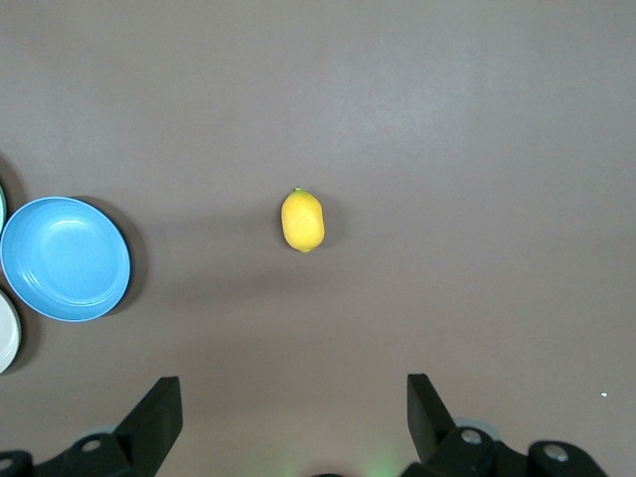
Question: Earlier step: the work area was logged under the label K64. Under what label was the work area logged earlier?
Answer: The work area was logged under the label K64.

Question: how far is it the surface at column 437, row 210 to the lemon near column 302, row 222
In mm, please. Number only.
Answer: 208

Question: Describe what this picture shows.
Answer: A yellow lemon sits on a plain grey surface, with a blue plate and parts of two others at the left and black gripper fingers at the bottom.

Question: Estimate how far from the lens the lemon near column 302, row 222 is. In mm, please. Number only.
Answer: 536

Question: what is distance of the surface at column 153, row 134 to the camera
In mm, please. Number only.
Answer: 564

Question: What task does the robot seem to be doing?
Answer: Possibly picking up an item

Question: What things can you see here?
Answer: Lemon, plates, gripper fingers, grey surface

